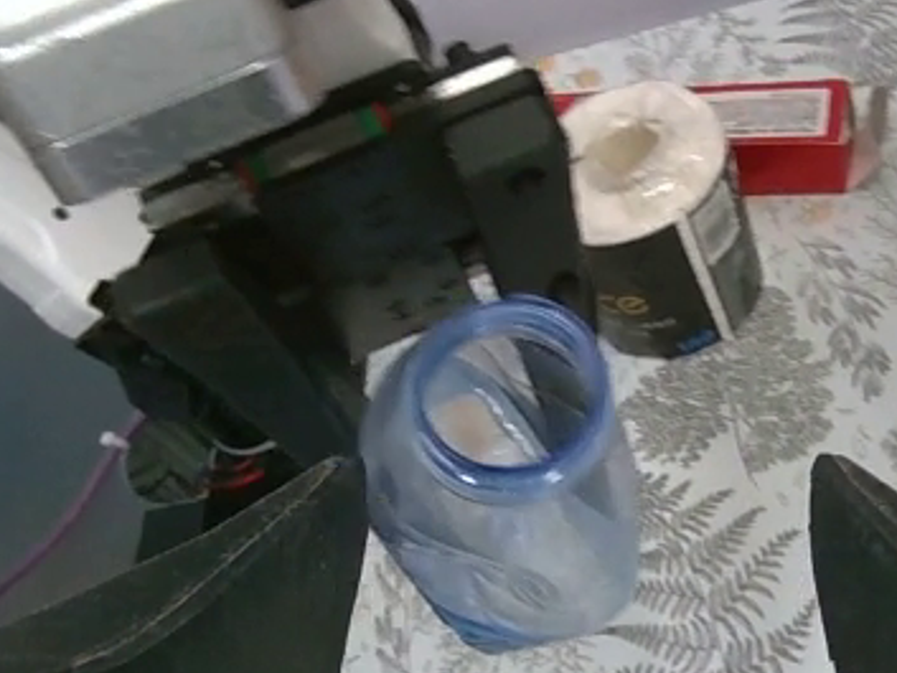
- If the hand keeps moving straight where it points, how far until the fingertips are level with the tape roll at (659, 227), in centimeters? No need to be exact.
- 24 cm
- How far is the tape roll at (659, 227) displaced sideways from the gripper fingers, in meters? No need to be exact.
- right 0.03 m
